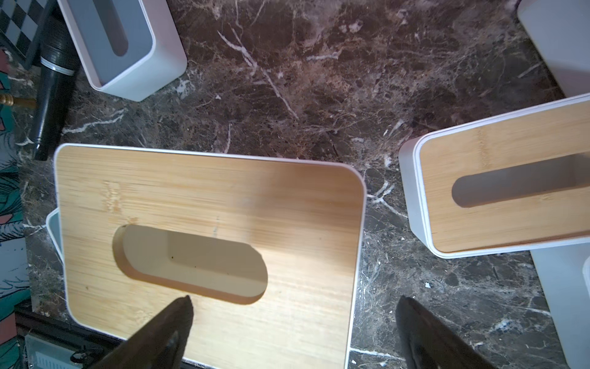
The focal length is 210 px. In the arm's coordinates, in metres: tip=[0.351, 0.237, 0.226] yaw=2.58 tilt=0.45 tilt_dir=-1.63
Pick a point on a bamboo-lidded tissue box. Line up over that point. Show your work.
Bamboo-lidded tissue box: pixel (238, 232)
Spot straight below the gripper: (301, 285)
Error right in the picture ≈ -0.037 m
Error up in the picture ≈ 0.025 m
Picture right, in the arm's axes = (cos(yaw), sin(yaw)) = (cos(2.58), sin(2.58)) = (-0.846, 0.533)
Picture up, in the arm's axes = (-sin(yaw), cos(yaw)) = (-0.533, -0.846)
Move = error right · picture right + error up · picture up = -0.037 · (-0.846, 0.533) + 0.025 · (-0.533, -0.846) = (0.018, -0.041) m
Goal = tip + move = (0.351, 0.237) + (0.018, -0.041) = (0.369, 0.196) m
Length of the move = √(0.018² + (-0.041)²) = 0.045 m
Lined up to begin with (within 0.02 m)? 0.045 ≥ 0.02, so no
